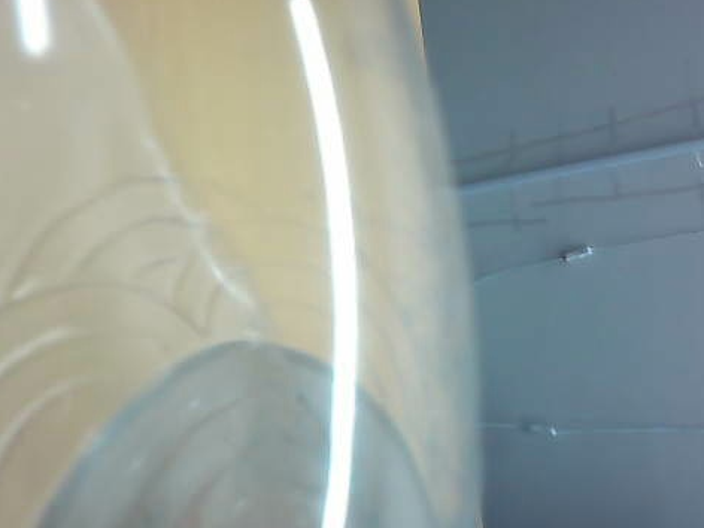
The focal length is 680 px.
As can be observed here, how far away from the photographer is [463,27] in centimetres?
177.4

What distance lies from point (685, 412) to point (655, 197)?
48.2 centimetres

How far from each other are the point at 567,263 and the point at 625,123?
1.130 feet

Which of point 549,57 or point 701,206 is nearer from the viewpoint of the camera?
point 701,206

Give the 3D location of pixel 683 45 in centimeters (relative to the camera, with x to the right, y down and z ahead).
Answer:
(73.1, -48.2, 155.6)

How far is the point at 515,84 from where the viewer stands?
1.715m

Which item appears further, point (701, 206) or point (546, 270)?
point (546, 270)

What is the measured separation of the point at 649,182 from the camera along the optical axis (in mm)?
1586

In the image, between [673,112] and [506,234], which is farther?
[506,234]

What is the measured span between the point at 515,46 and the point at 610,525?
116.2 cm

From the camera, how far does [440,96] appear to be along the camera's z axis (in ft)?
5.913

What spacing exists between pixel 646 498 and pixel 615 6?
1.125m

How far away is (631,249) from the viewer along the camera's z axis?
5.251 ft

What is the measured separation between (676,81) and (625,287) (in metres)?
0.469

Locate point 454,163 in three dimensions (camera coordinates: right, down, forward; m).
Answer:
(0.264, -0.261, 1.783)

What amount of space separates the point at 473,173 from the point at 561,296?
37.6cm

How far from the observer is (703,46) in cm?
153.8

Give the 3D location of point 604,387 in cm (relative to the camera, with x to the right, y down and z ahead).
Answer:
(58.6, 28.7, 161.2)

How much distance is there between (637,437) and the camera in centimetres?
157.9

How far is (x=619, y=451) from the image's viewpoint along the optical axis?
1.594 m

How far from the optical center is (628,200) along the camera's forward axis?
1.604 metres
